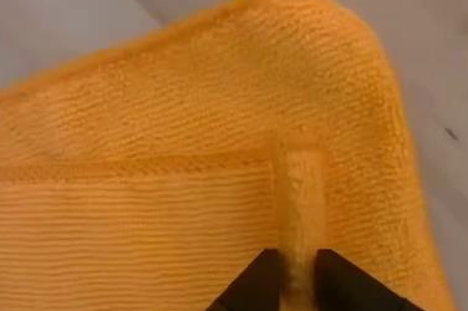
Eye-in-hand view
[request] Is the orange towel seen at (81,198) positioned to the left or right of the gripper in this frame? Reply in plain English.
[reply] Hmm, left.
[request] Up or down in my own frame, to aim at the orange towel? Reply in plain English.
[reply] It has to go up to point at the orange towel.
